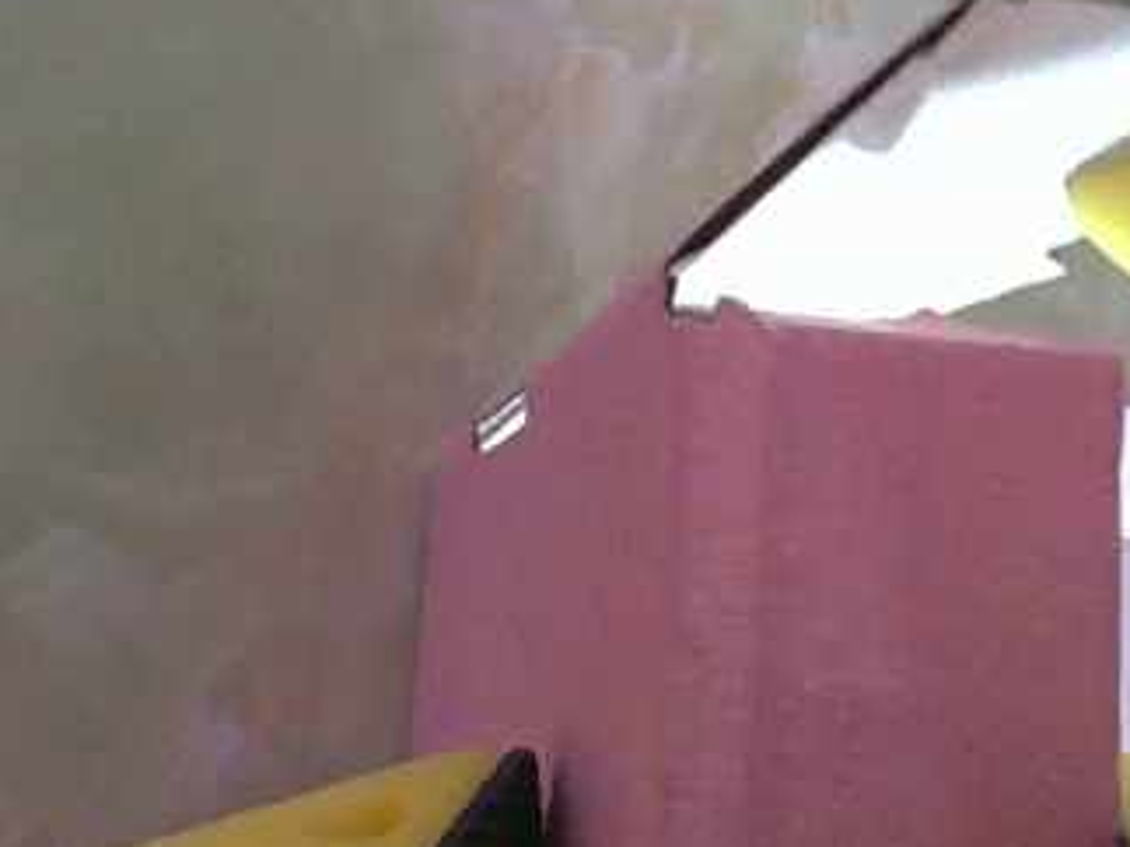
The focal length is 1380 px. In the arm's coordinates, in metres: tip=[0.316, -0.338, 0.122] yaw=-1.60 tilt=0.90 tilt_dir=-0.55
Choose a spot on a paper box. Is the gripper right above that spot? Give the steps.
Paper box: at (830, 691)
Going straight down, the gripper lands at: (792, 733)
Gap right in the image ~ -0.011 m (measured parallel to the ground, though from here the point appears right of the landing spot)
Gap up in the image ~ 0.004 m
Image right, in the arm's axes = (cos(yaw), sin(yaw)) = (cos(-1.60), sin(-1.60)) = (-0.029, -1.000)
Image up, in the arm's axes = (-sin(yaw), cos(yaw)) = (1.000, -0.029)
Move = gap right * image right + gap up * image up = -0.011 * (-0.029, -1.000) + 0.004 * (1.000, -0.029) = (0.004, 0.011) m
New position = tip + move = (0.316, -0.338) + (0.004, 0.011) = (0.320, -0.327) m
Length of the move = sqrt(0.004**2 + 0.011**2) = 0.012 m
Lined up (within 0.02 m)? 0.012 < 0.02, so yes
